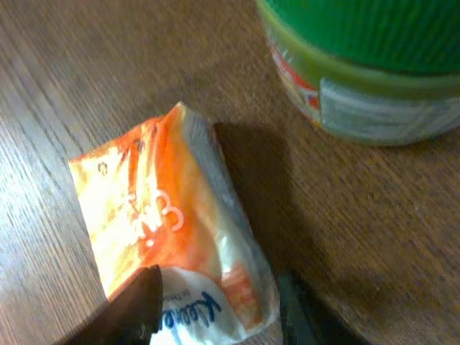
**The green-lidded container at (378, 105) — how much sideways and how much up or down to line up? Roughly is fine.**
1 in right and 2 in up

